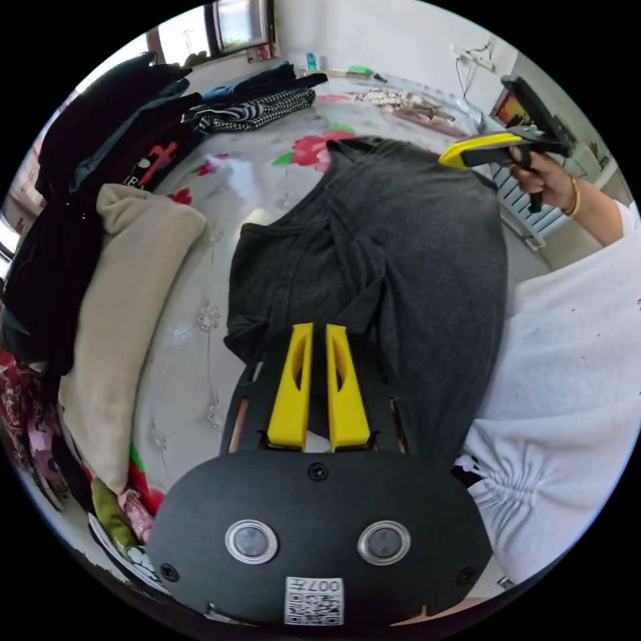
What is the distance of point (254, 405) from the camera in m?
0.070

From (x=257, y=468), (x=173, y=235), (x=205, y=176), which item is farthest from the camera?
(x=205, y=176)

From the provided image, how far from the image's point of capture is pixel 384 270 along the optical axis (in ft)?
0.712

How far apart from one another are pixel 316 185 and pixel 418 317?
25.7 cm

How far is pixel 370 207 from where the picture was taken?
0.242m

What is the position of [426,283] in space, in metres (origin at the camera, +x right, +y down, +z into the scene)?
(0.133, -0.054, 0.215)

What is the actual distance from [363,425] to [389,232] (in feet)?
0.817

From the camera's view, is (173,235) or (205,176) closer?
(173,235)

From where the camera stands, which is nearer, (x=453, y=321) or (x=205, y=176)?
(x=453, y=321)

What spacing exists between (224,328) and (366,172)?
13.41 inches

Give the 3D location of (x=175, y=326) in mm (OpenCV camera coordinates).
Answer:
(-209, 1, 217)

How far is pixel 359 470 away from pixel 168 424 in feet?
0.947

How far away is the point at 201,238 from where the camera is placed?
245mm

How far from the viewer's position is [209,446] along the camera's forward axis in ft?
0.613

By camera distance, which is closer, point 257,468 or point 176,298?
point 257,468

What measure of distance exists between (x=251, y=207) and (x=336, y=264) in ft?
0.587

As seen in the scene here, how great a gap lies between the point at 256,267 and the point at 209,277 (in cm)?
7.5

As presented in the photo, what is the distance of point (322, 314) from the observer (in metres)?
0.208

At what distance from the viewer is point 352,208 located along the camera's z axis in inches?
9.53

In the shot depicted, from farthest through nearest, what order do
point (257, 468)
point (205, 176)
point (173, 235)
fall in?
point (205, 176)
point (173, 235)
point (257, 468)

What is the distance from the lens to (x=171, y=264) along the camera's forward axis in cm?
20.9

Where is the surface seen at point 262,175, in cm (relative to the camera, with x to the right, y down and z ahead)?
(-11.4, -28.2, 27.4)

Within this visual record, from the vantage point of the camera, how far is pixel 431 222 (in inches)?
9.31
